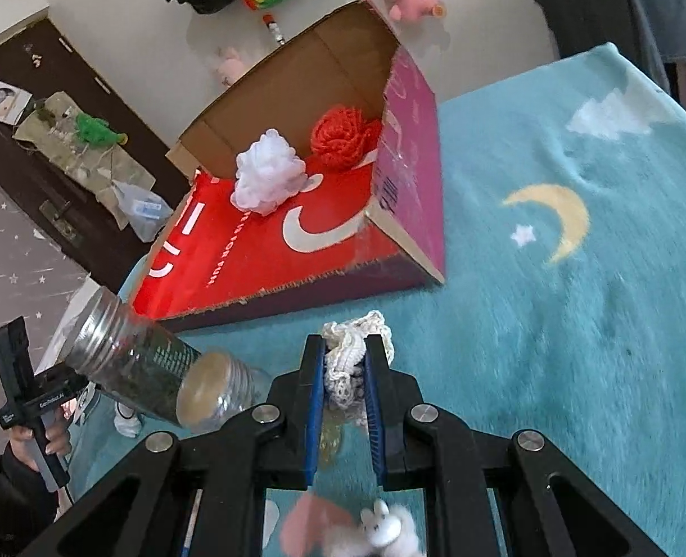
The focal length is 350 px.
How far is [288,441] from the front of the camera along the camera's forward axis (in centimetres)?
7.2

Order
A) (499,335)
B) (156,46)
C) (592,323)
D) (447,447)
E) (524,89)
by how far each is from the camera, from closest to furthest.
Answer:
(447,447), (592,323), (499,335), (524,89), (156,46)

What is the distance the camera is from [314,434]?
7.4 cm

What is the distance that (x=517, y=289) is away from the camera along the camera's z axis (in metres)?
0.164

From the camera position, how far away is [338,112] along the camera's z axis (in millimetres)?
349

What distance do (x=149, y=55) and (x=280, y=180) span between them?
147.7cm

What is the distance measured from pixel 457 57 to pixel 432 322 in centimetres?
119.7

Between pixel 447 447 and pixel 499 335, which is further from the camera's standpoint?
pixel 499 335

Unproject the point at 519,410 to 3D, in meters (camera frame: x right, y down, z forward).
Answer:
(0.076, 0.058, 0.128)

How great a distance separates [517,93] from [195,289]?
1.371 feet

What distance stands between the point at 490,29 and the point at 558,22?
0.261m

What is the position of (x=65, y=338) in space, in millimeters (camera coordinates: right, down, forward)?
(-1073, 251, 1016)

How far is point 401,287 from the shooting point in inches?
8.13

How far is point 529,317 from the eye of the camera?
0.496 ft

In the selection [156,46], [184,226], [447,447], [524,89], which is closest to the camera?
[447,447]

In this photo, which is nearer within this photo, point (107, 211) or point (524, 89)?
point (524, 89)

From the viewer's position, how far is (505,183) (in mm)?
212

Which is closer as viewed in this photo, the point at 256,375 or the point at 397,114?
the point at 256,375

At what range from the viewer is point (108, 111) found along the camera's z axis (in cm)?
131.5

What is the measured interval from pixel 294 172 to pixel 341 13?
0.182 meters

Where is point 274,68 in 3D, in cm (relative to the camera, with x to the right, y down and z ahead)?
(-8.0, -24.4, 34.8)

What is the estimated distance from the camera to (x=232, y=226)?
45.6 centimetres

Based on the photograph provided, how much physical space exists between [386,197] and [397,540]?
15.4cm
